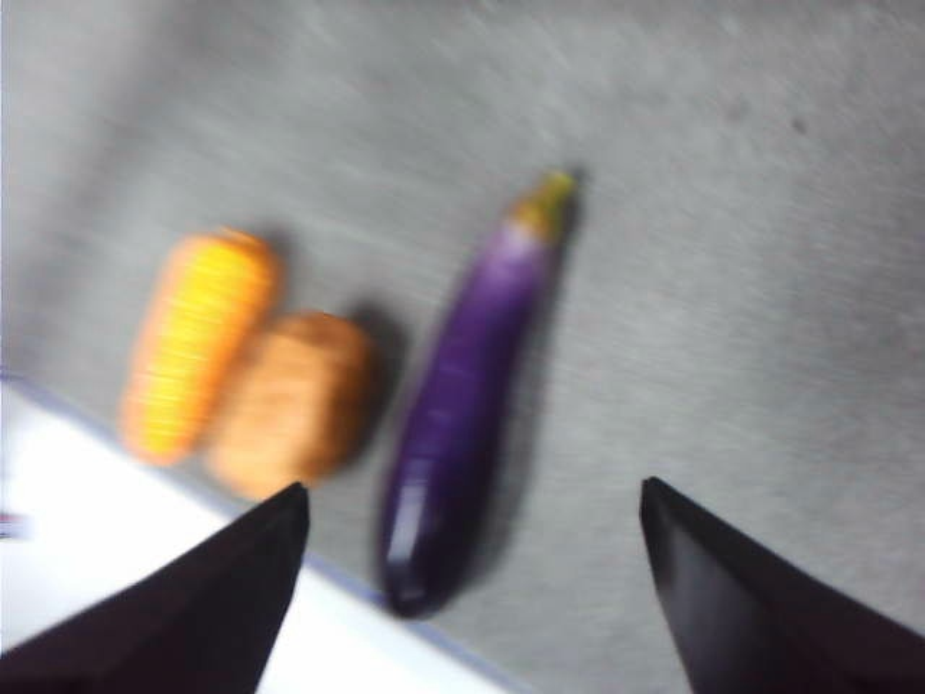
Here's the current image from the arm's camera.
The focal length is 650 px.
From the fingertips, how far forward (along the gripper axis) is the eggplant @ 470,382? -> 5.8 inches.
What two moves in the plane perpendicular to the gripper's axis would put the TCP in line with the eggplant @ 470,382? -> Left 0.1 inches / down 1.7 inches.
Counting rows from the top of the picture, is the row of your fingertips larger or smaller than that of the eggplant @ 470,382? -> Larger.
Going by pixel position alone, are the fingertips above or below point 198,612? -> Above.
